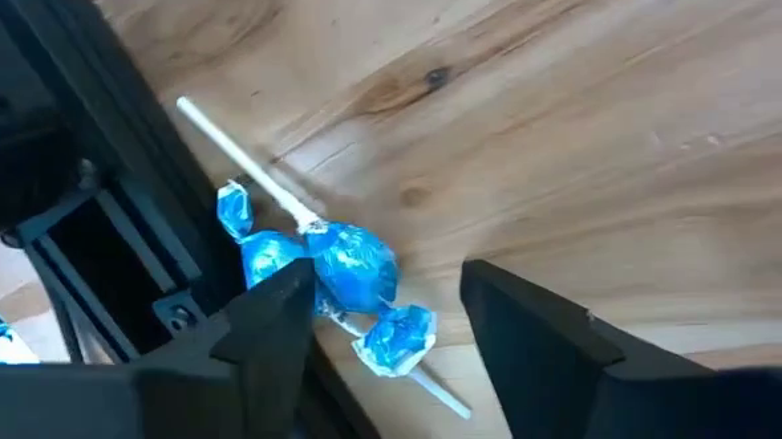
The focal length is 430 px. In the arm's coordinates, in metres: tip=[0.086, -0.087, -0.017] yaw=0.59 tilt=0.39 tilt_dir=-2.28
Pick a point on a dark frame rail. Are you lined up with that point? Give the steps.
Dark frame rail: at (132, 200)
Going straight down, the gripper lands at: (400, 279)
Error right in the image ≈ -0.072 m
Error up in the image ≈ 0.015 m
Image right, in the arm's axes = (cos(yaw), sin(yaw)) = (cos(0.59), sin(0.59)) = (0.831, 0.556)
Image up, in the arm's axes = (-sin(yaw), cos(yaw)) = (-0.556, 0.831)
Move = error right × image right + error up × image up = -0.072 × (0.831, 0.556) + 0.015 × (-0.556, 0.831) = (-0.068, -0.028) m
Target = tip + move = (0.086, -0.087) + (-0.068, -0.028) = (0.018, -0.115) m
Length of the move = √((-0.068)² + (-0.028)²) = 0.074 m
Lined up (within 0.02 m)? 0.074 ≥ 0.02, so no
